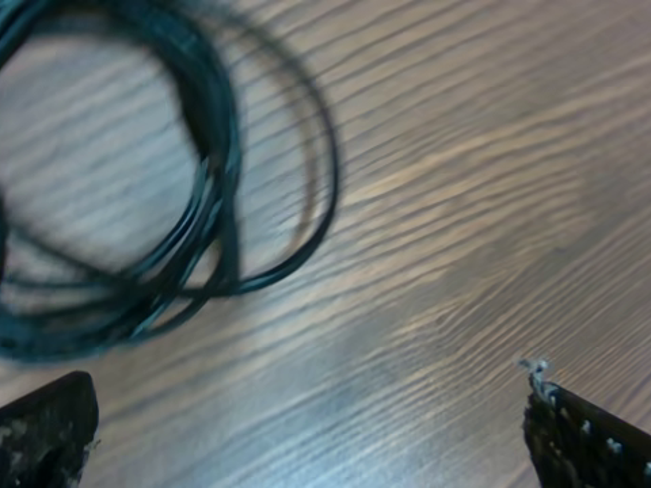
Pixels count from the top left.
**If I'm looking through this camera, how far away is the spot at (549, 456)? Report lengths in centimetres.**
8.7 cm

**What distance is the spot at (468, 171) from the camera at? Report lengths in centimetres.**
22.1 cm

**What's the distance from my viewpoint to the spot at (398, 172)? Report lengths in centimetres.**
21.1 cm

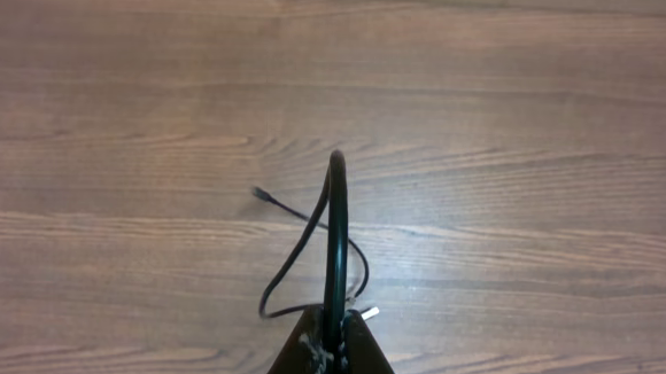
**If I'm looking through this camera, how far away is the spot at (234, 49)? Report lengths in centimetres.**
58.5 cm

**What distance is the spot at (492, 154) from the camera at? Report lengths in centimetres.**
54.5 cm

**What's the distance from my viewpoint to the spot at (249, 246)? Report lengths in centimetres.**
49.7 cm

